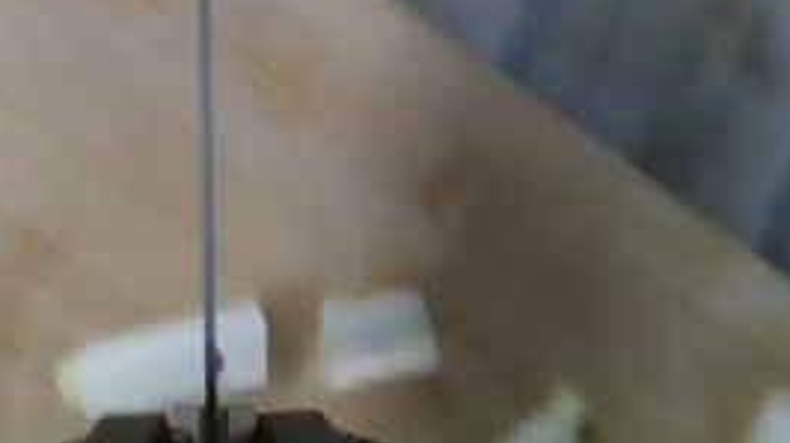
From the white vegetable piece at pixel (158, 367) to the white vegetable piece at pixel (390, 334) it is 5.8cm.
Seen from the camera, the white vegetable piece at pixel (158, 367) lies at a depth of 32.7cm.
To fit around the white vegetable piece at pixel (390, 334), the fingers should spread 2.6cm.
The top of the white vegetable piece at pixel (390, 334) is 1.9cm above the table.
